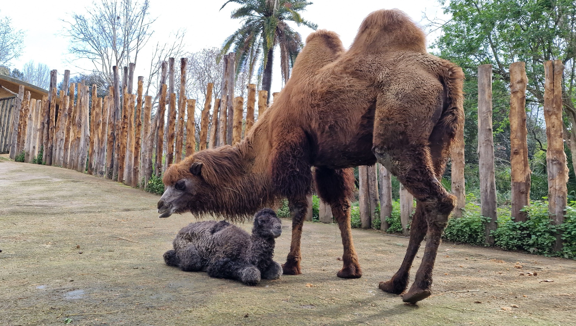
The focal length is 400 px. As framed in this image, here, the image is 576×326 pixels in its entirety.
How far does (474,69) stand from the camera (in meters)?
16.8

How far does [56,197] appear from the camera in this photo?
29.9 feet

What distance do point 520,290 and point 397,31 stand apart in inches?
116

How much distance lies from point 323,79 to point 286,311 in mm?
2428

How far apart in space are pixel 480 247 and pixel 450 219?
77cm

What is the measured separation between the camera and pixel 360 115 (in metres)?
3.97

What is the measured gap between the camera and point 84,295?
318cm

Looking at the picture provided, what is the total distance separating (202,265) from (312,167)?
1939mm

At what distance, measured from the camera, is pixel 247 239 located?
434 centimetres

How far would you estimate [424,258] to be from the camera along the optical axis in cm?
337

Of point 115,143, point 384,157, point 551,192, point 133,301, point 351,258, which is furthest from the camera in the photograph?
point 115,143

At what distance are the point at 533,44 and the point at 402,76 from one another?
1552cm

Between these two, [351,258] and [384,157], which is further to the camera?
[351,258]

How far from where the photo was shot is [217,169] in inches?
185

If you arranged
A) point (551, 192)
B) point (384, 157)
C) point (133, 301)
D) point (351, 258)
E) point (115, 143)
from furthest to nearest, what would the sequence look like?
point (115, 143) → point (551, 192) → point (351, 258) → point (384, 157) → point (133, 301)

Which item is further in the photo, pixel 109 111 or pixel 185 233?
pixel 109 111

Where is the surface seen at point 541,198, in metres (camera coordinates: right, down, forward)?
(5.87, 0.81, 9.22)

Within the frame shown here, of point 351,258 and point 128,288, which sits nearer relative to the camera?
point 128,288

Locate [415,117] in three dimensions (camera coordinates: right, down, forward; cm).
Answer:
(116, -41, 362)

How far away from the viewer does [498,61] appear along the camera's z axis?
1705cm

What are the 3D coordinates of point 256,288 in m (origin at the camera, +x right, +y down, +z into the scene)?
(-0.29, 1.17, 3.71)

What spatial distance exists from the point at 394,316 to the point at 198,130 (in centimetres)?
2510

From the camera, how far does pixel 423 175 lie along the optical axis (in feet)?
11.6
